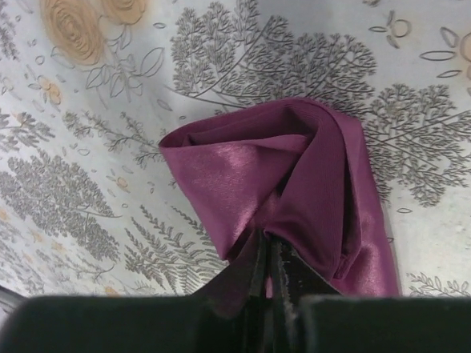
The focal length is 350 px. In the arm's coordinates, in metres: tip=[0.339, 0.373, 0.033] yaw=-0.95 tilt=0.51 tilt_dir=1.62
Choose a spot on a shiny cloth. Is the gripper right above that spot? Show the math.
Shiny cloth: pixel (269, 163)
Going straight down, the gripper lands at: (294, 201)
Offset right in the image ≈ -0.005 m
Offset up in the image ≈ 0.028 m
Image right, in the arm's axes = (cos(yaw), sin(yaw)) = (cos(-0.95), sin(-0.95)) = (0.582, -0.813)
Image up, in the arm's axes = (-sin(yaw), cos(yaw)) = (0.813, 0.582)
Move = offset right × image right + offset up × image up = -0.005 × (0.582, -0.813) + 0.028 × (0.813, 0.582) = (0.020, 0.020) m
New position = tip + move = (0.339, 0.373) + (0.020, 0.020) = (0.359, 0.393) m
Distance to move = √(0.020² + 0.020²) = 0.028 m
Lined up (within 0.02 m)? 0.028 ≥ 0.02, so no
